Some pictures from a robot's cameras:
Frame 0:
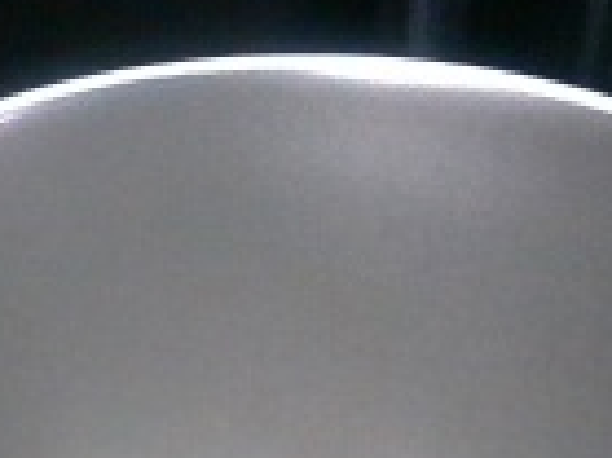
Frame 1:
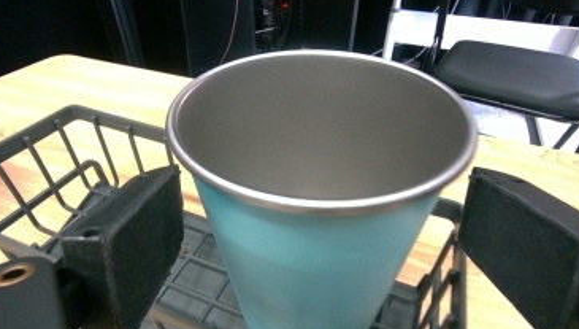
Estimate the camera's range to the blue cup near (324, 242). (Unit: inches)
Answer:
around 3.1 inches
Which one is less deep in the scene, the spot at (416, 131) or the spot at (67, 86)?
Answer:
the spot at (416, 131)
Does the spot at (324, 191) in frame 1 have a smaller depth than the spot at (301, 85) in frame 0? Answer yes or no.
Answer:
no
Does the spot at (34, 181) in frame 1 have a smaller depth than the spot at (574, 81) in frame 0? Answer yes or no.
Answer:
yes
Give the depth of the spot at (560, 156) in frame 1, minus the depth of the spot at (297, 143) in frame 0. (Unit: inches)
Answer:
9.0 inches
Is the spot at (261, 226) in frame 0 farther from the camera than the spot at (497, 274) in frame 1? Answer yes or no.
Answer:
yes
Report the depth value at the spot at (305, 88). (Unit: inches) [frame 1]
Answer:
around 5.3 inches
